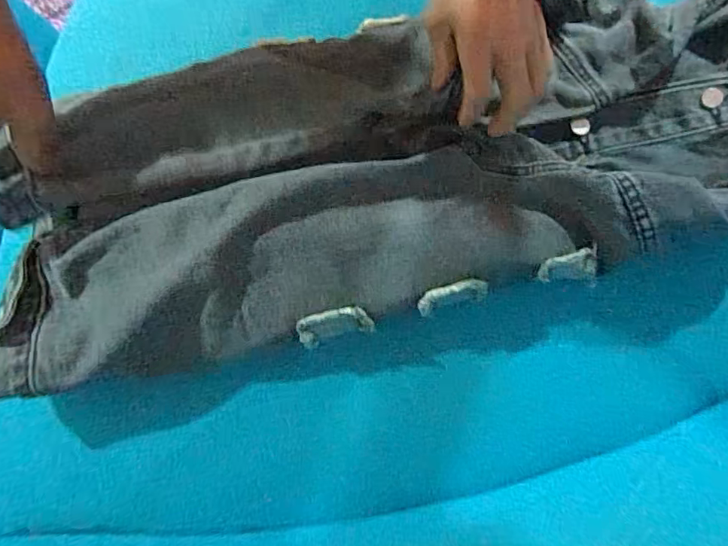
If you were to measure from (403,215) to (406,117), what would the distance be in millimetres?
84

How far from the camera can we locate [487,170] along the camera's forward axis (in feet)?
1.262

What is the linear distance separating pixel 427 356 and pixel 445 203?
0.128m

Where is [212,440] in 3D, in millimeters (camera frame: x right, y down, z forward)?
(-122, 137, 443)

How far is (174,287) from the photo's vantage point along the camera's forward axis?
0.382 metres

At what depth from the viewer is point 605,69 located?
38.8 cm

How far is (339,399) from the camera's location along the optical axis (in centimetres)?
42.8

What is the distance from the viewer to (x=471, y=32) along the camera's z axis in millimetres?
322

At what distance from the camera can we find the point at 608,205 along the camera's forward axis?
1.160 ft

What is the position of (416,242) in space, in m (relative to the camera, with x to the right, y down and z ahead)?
(0.042, -0.024, 0.379)

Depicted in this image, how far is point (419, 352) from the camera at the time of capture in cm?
41.5

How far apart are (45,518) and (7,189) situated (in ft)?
0.918

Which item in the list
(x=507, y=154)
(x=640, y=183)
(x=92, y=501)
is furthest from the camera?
(x=92, y=501)

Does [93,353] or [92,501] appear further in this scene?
[92,501]

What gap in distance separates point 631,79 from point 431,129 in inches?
6.92

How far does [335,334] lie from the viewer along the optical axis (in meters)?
0.400

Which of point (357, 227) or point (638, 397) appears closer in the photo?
point (357, 227)

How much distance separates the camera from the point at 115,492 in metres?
0.475

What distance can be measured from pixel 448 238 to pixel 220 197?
174 millimetres

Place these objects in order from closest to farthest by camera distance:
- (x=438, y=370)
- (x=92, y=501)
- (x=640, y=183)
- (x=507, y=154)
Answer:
1. (x=640, y=183)
2. (x=507, y=154)
3. (x=438, y=370)
4. (x=92, y=501)

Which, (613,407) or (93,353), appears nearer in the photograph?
(93,353)

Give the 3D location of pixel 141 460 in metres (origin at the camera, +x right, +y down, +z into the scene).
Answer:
(-0.186, 0.157, 0.464)

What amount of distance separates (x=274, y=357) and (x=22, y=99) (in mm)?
260
